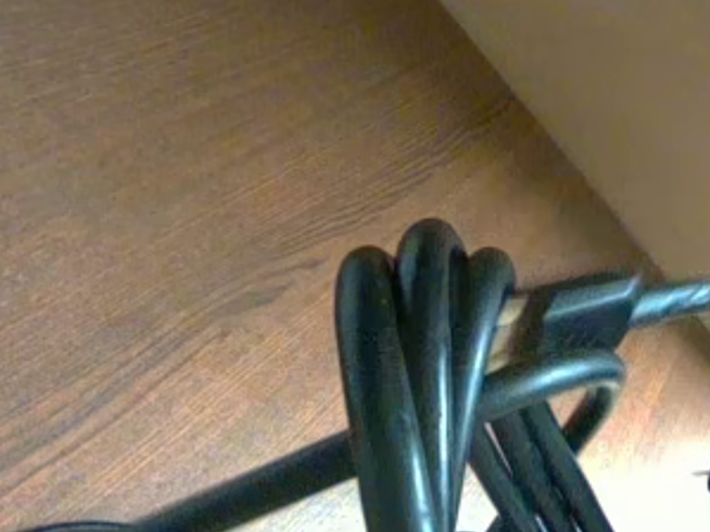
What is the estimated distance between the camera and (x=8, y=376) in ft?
1.303

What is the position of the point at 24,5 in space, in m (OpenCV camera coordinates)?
(-0.208, -0.165, 0.520)

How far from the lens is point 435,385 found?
0.082 metres

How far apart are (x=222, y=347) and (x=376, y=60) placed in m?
0.345

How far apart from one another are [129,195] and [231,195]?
70 millimetres

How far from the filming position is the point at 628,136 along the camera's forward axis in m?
0.758

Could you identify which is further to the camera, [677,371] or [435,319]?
[677,371]

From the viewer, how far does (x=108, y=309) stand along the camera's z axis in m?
0.443

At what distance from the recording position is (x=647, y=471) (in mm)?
625

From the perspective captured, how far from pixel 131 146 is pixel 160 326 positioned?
5.00 inches

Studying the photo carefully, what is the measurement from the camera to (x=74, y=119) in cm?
49.7

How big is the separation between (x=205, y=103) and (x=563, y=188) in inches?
15.05

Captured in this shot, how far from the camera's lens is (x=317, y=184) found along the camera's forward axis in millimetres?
582

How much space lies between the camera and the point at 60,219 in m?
0.456

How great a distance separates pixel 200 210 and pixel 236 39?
0.564ft

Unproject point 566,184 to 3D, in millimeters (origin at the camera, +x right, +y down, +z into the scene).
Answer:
(218, -84, 782)

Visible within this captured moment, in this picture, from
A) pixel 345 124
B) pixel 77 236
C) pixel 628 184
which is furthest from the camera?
pixel 628 184

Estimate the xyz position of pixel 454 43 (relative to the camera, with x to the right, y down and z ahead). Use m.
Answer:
(0.103, -0.227, 0.793)

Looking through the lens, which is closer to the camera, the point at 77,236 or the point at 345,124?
the point at 77,236

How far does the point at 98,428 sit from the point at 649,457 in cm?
45.5

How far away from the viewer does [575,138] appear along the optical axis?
31.26 inches

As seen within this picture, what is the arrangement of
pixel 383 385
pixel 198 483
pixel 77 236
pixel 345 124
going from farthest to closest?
pixel 345 124 → pixel 77 236 → pixel 198 483 → pixel 383 385
